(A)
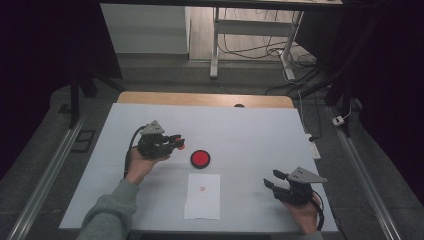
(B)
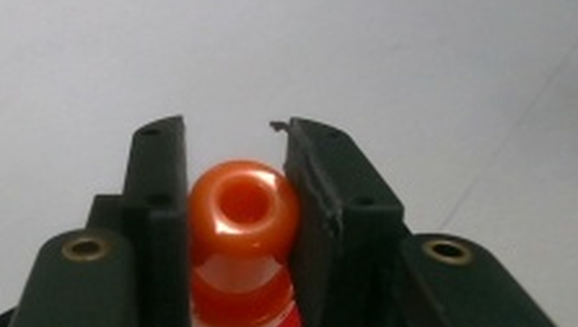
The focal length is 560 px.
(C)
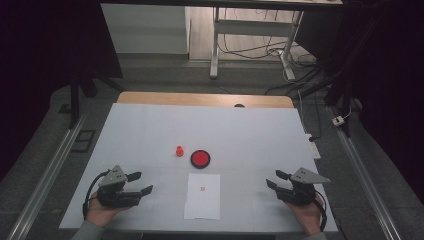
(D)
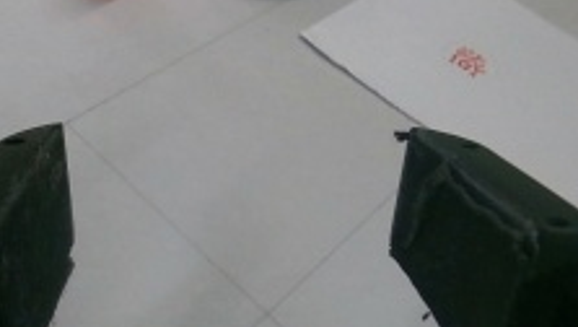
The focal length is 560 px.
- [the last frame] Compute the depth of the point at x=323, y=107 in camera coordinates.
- 21.3 cm
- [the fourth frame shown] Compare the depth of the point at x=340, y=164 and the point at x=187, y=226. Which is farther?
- The point at x=340, y=164
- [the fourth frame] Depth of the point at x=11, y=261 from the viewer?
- 7.5 cm
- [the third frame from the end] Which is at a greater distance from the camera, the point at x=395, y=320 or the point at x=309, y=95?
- The point at x=309, y=95
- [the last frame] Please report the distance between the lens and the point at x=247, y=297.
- 15.6 cm
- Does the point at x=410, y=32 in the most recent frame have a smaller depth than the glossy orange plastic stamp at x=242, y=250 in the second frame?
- No
